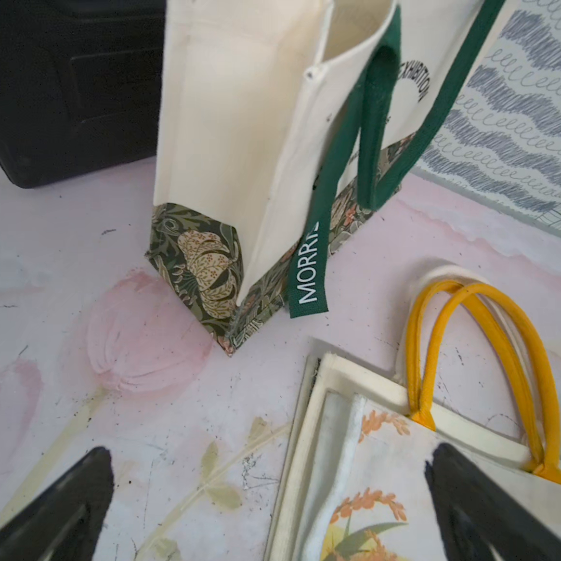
Operator: Tell me how to nudge the arm so it's aiming right at the bag located at x=267, y=65. Give it in cm. Roughly is fine.
Robot: left by 0 cm, then up by 10 cm
Operator: tcp to the bag located at x=267, y=65 along the approach axis, how far
Give it in cm. Roughly is fine.
Robot: 11 cm
